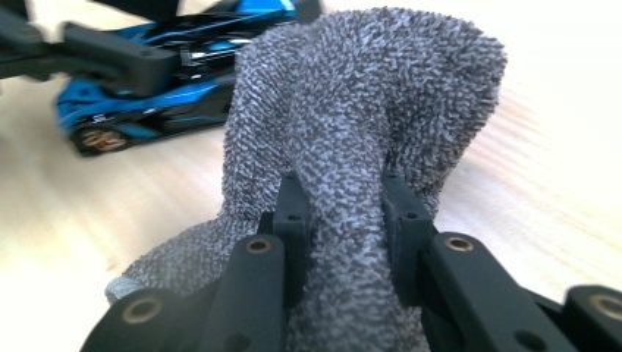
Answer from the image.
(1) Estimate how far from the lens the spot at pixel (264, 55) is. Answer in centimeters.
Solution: Around 9.8 cm
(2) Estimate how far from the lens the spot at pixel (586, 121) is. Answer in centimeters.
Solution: Around 13.8 cm
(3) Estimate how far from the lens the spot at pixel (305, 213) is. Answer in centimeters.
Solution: Around 7.0 cm
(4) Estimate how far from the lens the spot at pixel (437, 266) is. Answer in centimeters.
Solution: Around 6.0 cm
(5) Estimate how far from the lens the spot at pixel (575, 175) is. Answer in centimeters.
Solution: Around 12.9 cm
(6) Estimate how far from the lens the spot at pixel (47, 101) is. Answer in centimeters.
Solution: Around 20.0 cm
